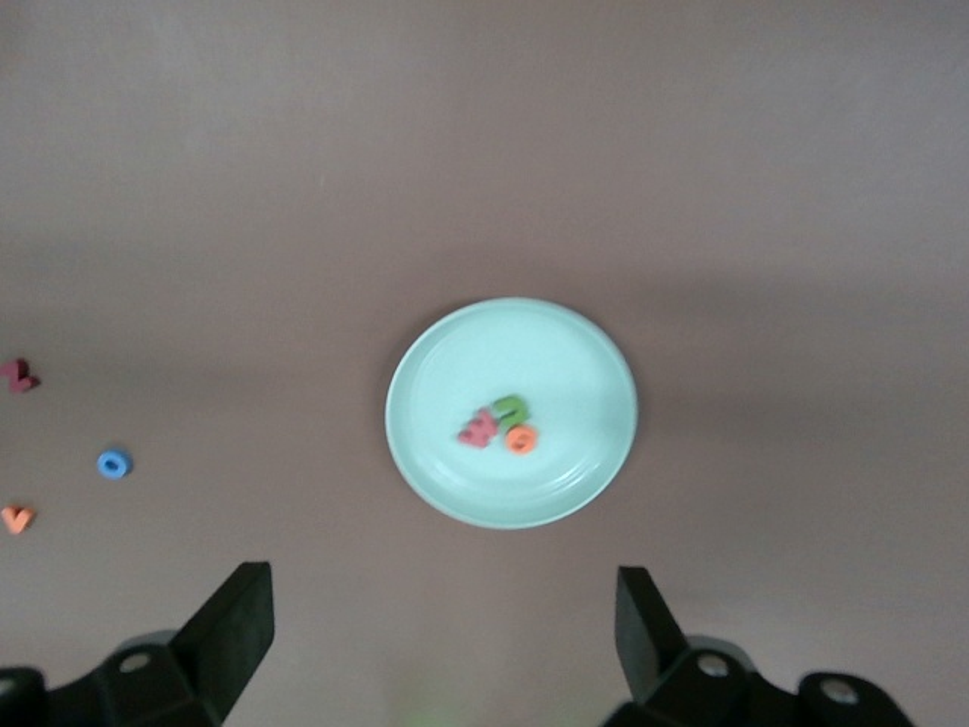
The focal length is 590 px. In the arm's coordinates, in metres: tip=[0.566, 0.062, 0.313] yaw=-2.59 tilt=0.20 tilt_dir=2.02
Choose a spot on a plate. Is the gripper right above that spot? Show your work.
Plate: pixel (439, 379)
Going straight down, the gripper lands at: (477, 322)
Error right in the image ≈ -0.032 m
Error up in the image ≈ -0.048 m
Image right, in the arm's axes = (cos(yaw), sin(yaw)) = (cos(-2.59), sin(-2.59)) = (-0.852, -0.524)
Image up, in the arm's axes = (-sin(yaw), cos(yaw)) = (0.524, -0.852)
Move = error right × image right + error up × image up = -0.032 × (-0.852, -0.524) + (-0.048) × (0.524, -0.852) = (0.002, 0.058) m
Target = tip + move = (0.566, 0.062) + (0.002, 0.058) = (0.568, 0.120) m
Distance to move = √(0.002² + 0.058²) = 0.058 m
Lined up (within 0.02 m)? 0.058 ≥ 0.02, so no
